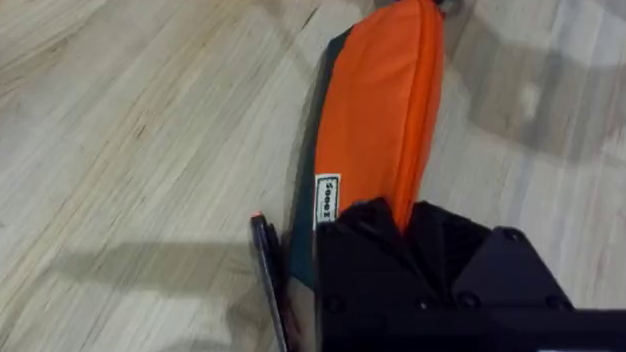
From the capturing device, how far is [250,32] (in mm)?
309

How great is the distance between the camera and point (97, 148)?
253mm

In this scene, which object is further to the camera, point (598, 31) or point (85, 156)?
point (598, 31)

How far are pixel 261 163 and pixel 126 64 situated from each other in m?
0.125

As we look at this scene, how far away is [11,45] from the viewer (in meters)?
0.257

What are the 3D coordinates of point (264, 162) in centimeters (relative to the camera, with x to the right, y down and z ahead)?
(-3.8, -1.0, 28.1)

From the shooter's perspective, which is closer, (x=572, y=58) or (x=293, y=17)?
(x=293, y=17)

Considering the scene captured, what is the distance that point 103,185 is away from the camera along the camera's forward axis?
0.247 metres

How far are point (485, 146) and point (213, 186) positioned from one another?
0.804 feet

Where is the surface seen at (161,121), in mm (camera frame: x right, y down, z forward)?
(-112, -40, 270)

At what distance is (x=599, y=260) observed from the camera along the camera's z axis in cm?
33.8

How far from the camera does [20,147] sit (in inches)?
9.47

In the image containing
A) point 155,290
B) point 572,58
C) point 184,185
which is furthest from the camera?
point 572,58

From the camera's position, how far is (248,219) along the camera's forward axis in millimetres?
266

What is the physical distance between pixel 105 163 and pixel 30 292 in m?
0.090

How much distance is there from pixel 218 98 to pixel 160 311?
0.159 m

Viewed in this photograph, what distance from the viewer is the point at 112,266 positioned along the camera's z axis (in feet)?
0.771
